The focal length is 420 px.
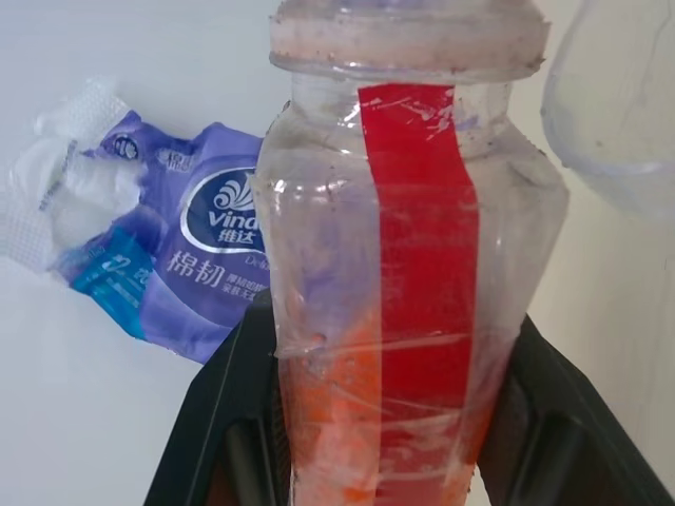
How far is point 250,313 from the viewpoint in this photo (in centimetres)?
7.1

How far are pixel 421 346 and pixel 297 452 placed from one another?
0.03 metres

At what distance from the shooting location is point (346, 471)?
2.64 inches

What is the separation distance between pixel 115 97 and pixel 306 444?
33.5 centimetres

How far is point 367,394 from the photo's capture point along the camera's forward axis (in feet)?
0.20

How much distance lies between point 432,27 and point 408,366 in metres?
0.05

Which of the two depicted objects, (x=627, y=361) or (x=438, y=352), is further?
(x=627, y=361)

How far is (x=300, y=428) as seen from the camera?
6.6 centimetres

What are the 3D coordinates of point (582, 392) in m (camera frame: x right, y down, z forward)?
(0.036, 0.020, 0.061)

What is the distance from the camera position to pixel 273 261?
2.38 inches

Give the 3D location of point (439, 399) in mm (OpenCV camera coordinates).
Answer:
(14, 21, 60)

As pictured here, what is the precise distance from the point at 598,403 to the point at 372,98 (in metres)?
0.06

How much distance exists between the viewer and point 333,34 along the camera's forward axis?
0.186 ft

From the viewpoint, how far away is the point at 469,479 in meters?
0.07

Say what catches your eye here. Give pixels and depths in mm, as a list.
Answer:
- drink (339, 421): 63 mm

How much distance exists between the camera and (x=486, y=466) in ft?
0.22

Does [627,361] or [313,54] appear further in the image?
[627,361]

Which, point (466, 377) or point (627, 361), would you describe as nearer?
point (466, 377)
